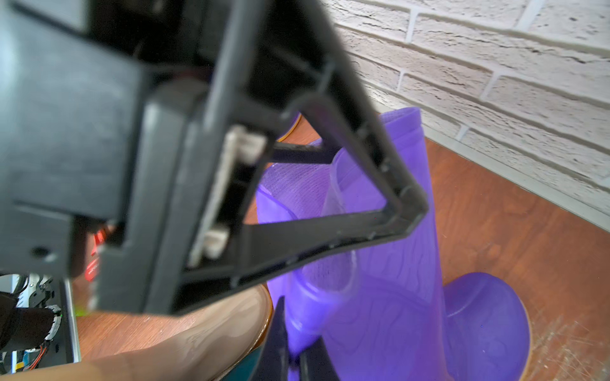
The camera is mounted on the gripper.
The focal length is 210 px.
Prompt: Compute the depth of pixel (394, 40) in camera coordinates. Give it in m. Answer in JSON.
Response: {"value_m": 0.345}

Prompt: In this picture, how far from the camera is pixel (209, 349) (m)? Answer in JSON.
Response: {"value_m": 0.274}

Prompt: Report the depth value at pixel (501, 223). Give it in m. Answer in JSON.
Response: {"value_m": 0.304}

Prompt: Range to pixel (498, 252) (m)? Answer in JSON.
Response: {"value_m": 0.290}

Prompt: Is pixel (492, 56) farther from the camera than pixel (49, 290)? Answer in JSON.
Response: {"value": false}

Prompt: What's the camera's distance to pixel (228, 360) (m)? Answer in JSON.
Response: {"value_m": 0.284}

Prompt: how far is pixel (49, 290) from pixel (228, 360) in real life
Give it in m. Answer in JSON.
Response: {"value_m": 0.441}

